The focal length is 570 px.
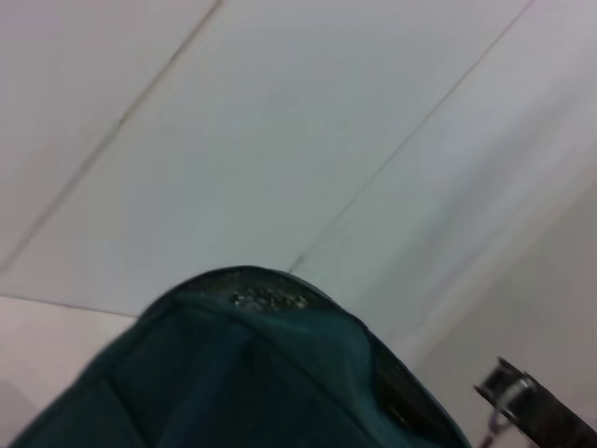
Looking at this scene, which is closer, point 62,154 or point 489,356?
point 62,154

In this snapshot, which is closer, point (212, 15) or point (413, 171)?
point (212, 15)

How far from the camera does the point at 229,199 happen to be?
0.57m

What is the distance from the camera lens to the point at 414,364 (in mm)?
1658

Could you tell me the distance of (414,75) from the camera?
0.65 meters

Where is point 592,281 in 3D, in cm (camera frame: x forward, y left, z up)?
(163.3, -85.3, -15.5)

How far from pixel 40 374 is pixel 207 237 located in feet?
0.71

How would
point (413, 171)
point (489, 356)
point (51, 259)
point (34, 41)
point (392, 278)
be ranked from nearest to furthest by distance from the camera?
1. point (34, 41)
2. point (51, 259)
3. point (413, 171)
4. point (392, 278)
5. point (489, 356)

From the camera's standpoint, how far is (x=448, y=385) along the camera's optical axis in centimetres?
165.0

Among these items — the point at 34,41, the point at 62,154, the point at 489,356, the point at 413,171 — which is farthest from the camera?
the point at 489,356

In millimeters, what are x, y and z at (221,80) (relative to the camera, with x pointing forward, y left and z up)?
(462, 58, 119)

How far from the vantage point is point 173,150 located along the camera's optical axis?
0.48 m

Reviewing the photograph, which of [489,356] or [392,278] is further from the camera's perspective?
[489,356]

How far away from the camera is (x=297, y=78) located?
1.705ft

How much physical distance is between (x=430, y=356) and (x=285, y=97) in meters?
1.34

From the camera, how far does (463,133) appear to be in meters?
0.83

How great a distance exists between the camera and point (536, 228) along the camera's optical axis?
1.57 metres

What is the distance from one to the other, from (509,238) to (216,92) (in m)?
1.15

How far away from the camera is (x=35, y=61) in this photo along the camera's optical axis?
1.162 ft

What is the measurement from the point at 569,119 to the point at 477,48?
0.53 meters

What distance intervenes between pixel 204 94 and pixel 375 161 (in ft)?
1.02

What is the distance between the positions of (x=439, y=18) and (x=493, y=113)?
0.982 feet

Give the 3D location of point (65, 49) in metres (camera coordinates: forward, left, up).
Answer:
(0.361, 0.143, 0.112)
